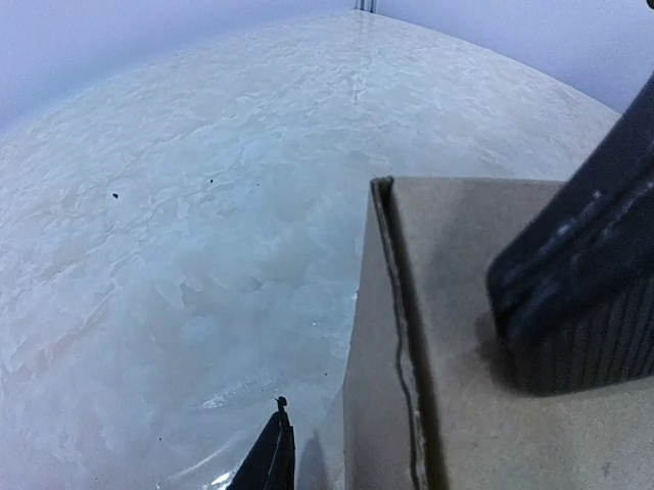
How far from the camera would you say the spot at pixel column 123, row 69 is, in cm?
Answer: Roughly 37.1 centimeters.
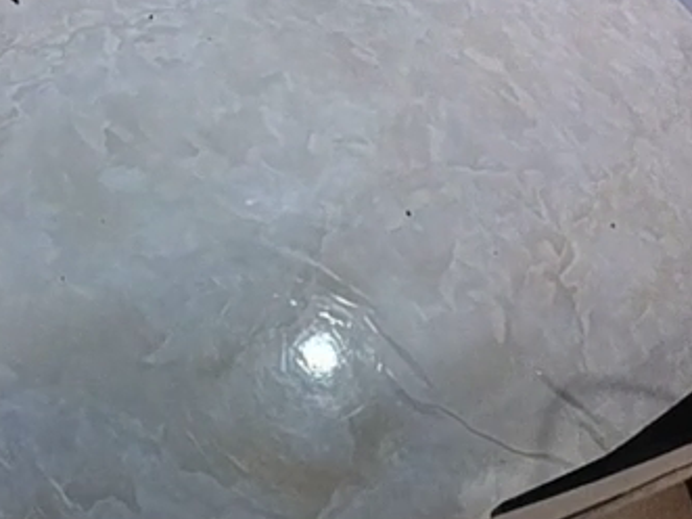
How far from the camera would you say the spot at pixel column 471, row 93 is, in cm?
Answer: Roughly 39.0 centimeters.
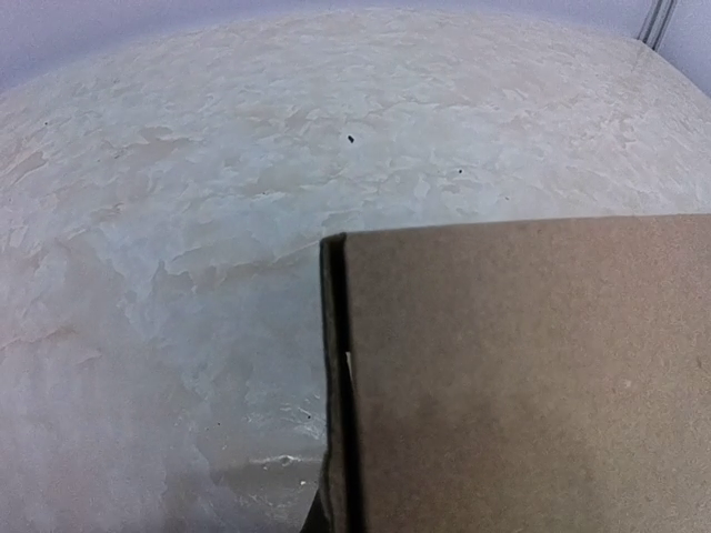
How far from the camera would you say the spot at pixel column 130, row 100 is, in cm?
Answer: Roughly 25.6 centimeters.
